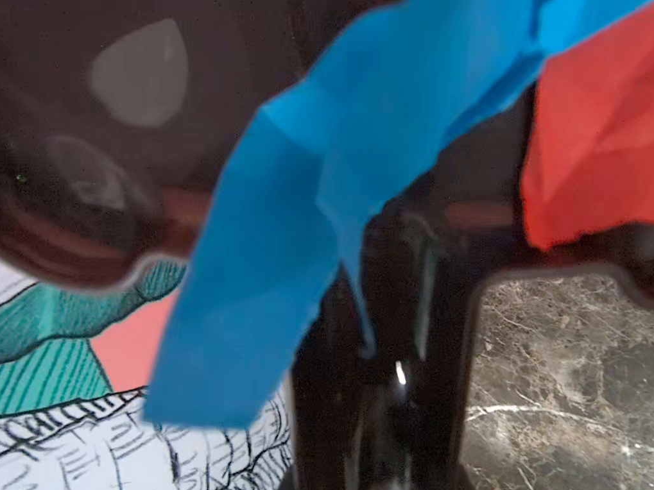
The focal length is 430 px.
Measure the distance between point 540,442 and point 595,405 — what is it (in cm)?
7.0

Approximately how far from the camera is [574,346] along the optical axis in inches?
14.36

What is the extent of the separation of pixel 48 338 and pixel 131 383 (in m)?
0.063

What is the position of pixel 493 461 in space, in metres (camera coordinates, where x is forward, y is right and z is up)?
(0.442, 0.177, -0.214)

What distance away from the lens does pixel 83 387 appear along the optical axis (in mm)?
319

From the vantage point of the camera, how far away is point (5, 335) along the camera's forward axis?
0.292m

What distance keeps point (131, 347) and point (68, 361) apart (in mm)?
39

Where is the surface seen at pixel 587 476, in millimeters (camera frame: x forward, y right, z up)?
(368, 236, -196)

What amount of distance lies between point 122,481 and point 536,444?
0.357m

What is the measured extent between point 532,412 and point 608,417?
2.71 inches

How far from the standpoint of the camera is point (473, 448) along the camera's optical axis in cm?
45.8

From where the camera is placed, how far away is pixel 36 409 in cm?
30.2

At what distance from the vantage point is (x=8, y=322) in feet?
0.964

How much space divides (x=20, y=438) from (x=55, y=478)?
0.035 m

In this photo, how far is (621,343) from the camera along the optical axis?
33.5 cm

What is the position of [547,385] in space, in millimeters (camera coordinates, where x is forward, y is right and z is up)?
(388, 209, -124)

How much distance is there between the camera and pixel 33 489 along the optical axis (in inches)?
11.79

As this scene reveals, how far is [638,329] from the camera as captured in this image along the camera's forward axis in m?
0.324
